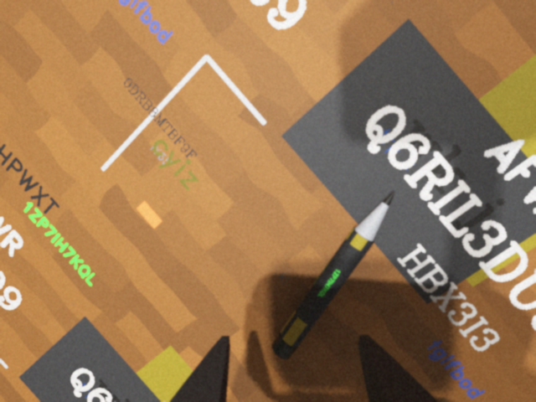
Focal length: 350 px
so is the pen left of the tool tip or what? No
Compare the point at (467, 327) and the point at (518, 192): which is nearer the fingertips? The point at (467, 327)
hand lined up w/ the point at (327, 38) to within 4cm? No
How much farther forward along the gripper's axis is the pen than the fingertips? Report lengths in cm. 2.7cm
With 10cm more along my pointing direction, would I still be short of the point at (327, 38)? No
